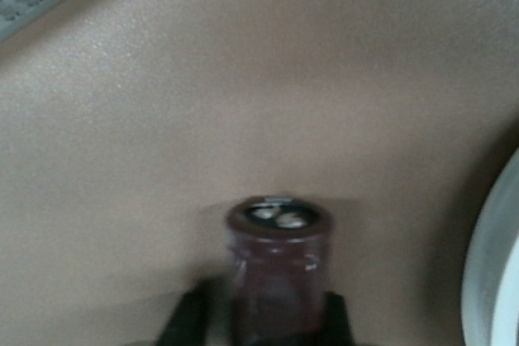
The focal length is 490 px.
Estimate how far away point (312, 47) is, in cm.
13.8
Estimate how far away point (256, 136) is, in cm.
14.5
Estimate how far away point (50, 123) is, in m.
0.144
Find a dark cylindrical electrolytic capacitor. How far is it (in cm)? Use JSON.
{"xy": [277, 233], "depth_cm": 12.6}
